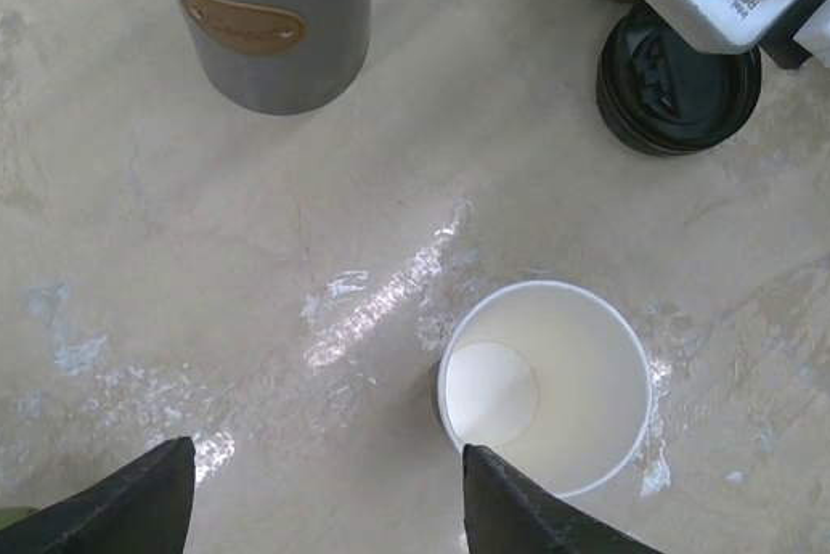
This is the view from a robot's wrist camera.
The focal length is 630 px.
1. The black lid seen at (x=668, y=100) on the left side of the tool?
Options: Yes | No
No
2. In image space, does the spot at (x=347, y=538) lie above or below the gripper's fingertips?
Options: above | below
below
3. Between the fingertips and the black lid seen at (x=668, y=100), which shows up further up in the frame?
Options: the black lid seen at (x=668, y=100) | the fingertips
the black lid seen at (x=668, y=100)
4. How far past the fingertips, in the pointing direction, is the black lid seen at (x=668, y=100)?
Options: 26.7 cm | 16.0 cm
26.7 cm
